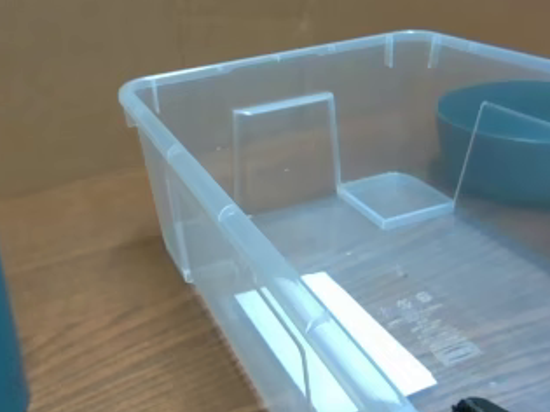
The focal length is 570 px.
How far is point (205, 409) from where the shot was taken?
1.047 ft

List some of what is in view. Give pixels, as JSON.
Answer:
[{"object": "container", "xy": [191, 163]}]

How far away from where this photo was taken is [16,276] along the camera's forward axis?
0.438 metres

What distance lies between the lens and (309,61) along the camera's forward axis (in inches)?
17.91

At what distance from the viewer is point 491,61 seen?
1.394 ft

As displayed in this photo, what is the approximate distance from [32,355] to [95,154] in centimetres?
28.9

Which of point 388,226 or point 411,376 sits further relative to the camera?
point 388,226

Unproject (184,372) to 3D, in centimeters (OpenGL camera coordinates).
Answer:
(-5.6, -10.3, -34.6)

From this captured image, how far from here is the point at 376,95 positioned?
49.6 cm

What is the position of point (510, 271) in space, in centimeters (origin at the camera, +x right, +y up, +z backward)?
(16.2, -4.6, -43.1)

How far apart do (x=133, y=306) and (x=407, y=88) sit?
0.287m

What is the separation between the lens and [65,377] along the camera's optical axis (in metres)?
0.339

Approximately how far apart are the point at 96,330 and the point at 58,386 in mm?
53

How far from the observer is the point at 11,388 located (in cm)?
29.3

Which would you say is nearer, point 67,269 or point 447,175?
point 67,269

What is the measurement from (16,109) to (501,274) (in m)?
0.452

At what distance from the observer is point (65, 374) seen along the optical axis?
342 mm

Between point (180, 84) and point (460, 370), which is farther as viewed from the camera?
point (180, 84)
